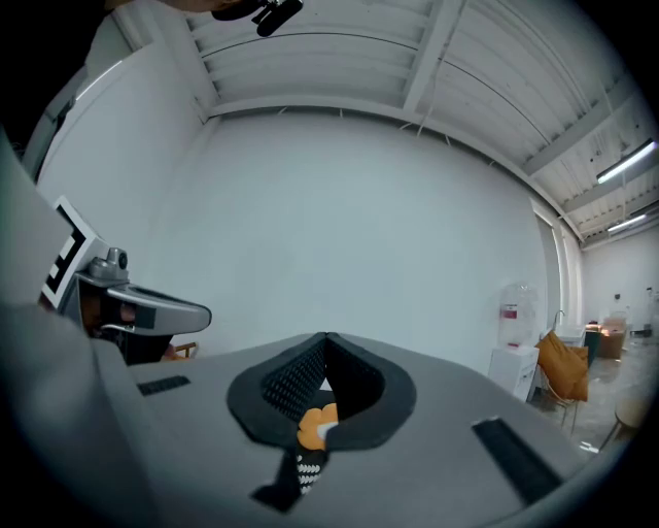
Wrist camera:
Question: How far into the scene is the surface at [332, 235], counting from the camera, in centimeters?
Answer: 82.5 cm

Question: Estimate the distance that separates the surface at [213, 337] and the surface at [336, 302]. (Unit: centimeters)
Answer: 70.2 cm

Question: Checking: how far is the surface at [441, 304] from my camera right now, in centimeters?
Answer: 78.6 cm

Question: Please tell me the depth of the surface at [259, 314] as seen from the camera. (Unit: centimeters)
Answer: 72.5 cm

